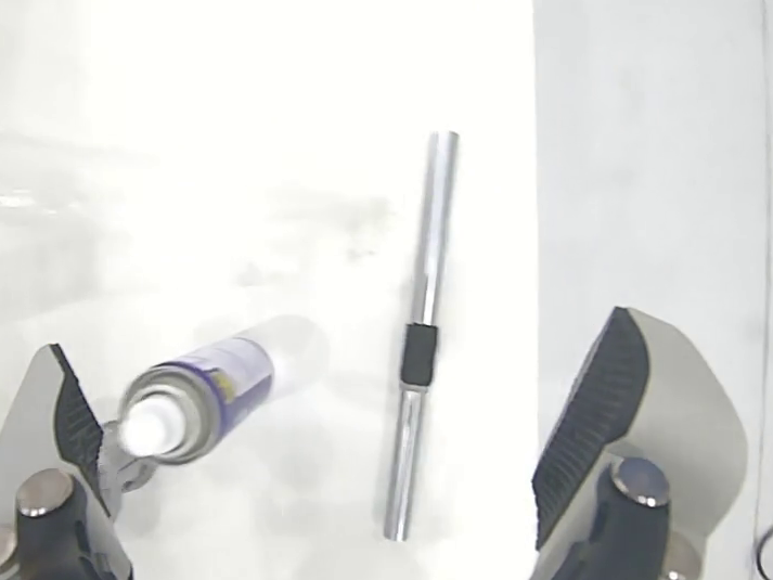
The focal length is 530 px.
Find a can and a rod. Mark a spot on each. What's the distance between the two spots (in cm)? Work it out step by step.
Can: pixel (207, 391), depth ~ 21.9 cm
Rod: pixel (425, 334), depth ~ 28.0 cm
Gap in the image plane ~ 10.1 cm
Depth gap = 28.0 - 21.9 = 6.1 cm
Total distance = sqrt(gap in the image plane**2 + depth gap**2) = sqrt(10.1**2 + 6.1**2) = 11.8 cm
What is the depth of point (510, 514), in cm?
29.5
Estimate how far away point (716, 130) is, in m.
0.833
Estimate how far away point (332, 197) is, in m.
0.297
